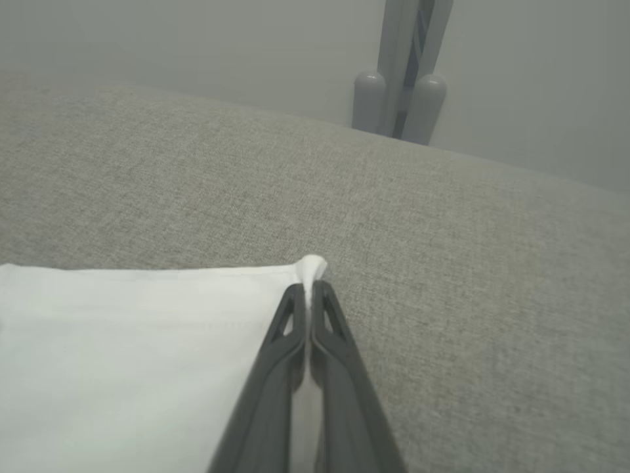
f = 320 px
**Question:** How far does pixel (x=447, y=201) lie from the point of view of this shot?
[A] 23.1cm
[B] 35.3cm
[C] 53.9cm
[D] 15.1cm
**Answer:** D

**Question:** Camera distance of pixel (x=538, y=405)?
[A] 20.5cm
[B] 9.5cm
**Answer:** B

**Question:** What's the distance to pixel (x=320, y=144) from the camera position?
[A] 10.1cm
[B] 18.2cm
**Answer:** B

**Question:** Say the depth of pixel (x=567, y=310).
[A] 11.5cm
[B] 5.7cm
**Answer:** A

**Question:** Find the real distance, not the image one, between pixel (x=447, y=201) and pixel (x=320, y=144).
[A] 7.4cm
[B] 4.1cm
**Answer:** A

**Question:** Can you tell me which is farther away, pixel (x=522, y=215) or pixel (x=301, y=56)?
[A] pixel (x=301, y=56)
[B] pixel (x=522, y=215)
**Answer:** A

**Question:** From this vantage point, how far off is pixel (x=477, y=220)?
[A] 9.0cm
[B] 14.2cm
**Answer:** B

